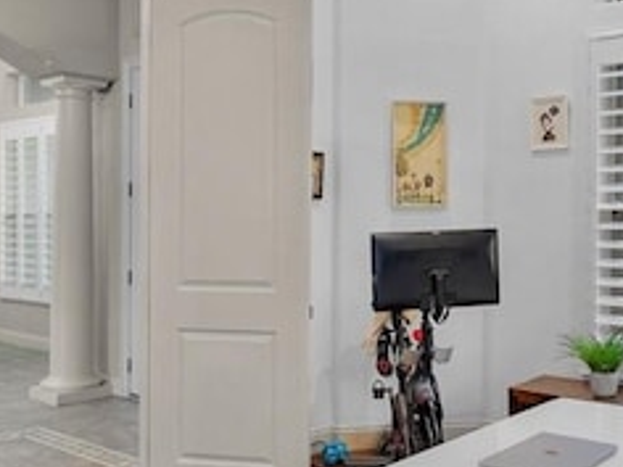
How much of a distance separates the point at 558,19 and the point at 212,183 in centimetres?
199

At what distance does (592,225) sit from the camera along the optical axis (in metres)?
3.89

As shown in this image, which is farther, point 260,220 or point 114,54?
point 114,54

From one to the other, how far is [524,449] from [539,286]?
228 cm

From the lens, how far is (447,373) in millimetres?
4430

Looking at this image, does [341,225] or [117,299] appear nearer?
[341,225]

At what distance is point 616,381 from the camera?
364 centimetres

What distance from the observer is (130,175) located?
6.00 m

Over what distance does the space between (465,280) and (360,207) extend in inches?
48.0

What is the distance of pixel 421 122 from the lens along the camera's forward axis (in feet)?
14.4

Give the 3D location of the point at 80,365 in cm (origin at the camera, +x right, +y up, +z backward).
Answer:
(-155, -92, -611)

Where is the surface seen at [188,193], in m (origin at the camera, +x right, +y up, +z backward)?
(-0.51, 0.18, -3.75)

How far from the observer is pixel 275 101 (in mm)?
3587

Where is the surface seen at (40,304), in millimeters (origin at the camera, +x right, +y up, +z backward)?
(-2506, -675, -8484)

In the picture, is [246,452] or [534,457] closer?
[534,457]

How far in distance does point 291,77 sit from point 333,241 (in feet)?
4.01

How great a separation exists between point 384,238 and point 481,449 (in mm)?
1404

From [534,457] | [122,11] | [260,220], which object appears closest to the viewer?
[534,457]

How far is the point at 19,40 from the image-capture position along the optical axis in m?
5.53

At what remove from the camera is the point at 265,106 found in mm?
3608

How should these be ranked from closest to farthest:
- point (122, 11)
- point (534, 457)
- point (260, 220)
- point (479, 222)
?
point (534, 457) → point (260, 220) → point (479, 222) → point (122, 11)

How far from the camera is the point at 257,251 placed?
3635mm

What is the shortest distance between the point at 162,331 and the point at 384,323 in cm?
105
